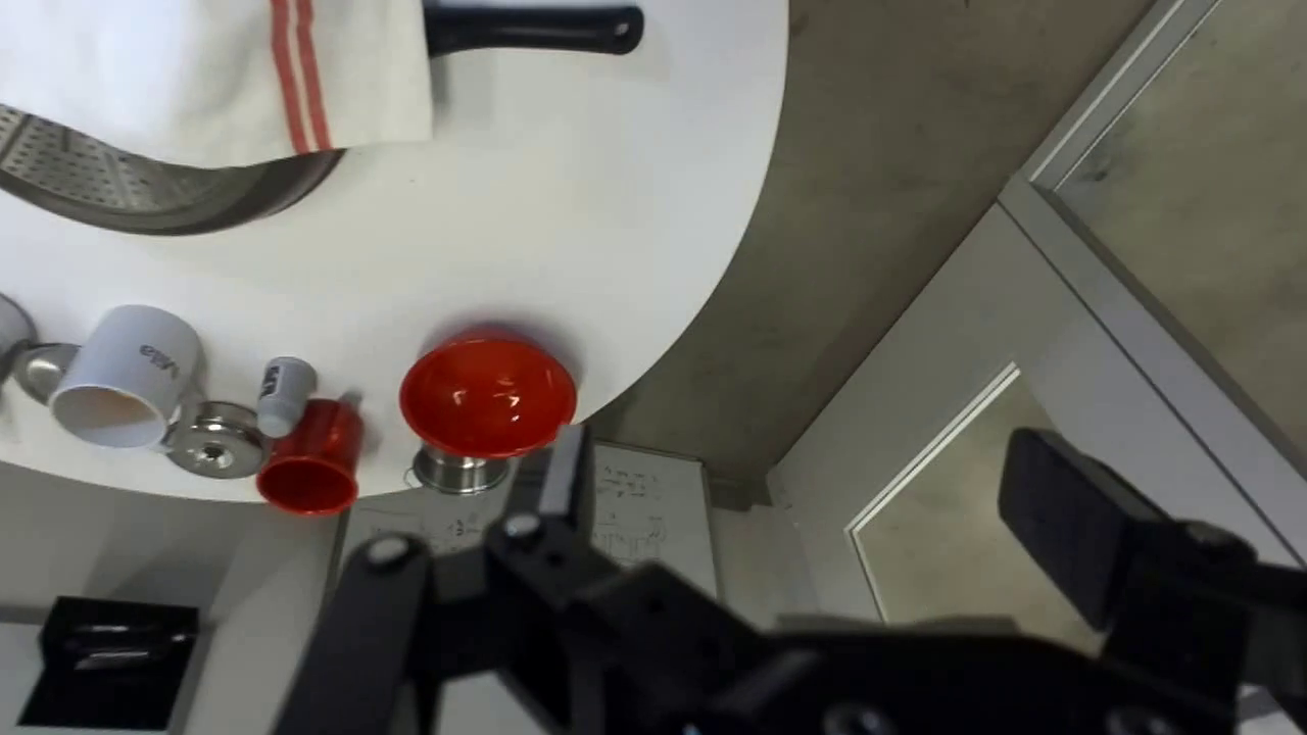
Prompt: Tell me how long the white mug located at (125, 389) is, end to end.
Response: 0.121 metres

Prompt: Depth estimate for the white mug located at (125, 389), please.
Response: 0.581 metres

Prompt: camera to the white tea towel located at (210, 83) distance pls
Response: 0.417 metres

